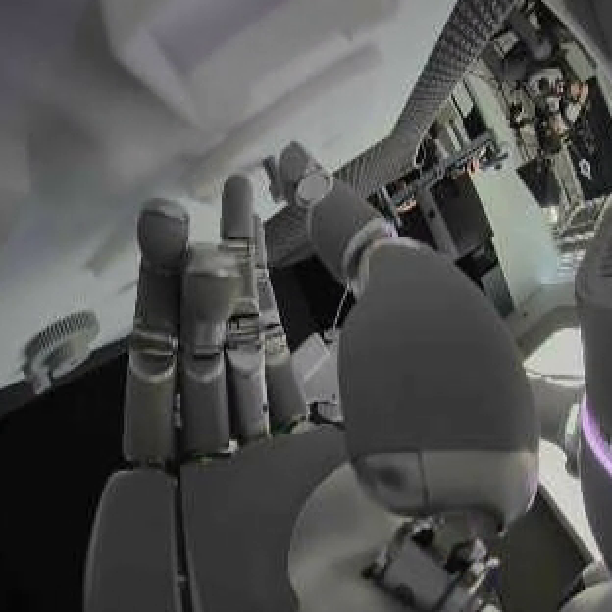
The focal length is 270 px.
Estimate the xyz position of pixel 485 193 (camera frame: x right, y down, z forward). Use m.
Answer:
(2.435, -1.184, 2.932)

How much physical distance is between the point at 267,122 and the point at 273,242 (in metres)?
0.304

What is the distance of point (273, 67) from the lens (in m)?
0.079

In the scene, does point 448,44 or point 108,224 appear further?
point 448,44

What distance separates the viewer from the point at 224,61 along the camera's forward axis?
0.065 m

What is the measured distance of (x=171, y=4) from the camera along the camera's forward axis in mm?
39

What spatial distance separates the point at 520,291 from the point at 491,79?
2.501 metres

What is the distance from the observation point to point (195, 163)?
0.342 feet

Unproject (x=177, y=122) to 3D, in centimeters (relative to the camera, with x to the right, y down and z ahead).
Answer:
(-4.5, -5.0, 7.6)

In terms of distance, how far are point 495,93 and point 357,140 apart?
2.997m

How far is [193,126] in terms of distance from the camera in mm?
83

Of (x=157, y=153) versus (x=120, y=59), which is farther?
(x=157, y=153)

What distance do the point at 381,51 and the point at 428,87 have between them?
127mm

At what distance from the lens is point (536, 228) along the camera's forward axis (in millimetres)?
2800

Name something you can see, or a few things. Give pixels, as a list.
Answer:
- gear (55, 342)

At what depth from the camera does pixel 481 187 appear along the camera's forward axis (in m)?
2.907

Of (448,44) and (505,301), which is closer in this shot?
(448,44)

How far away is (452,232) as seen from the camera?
1.215 m
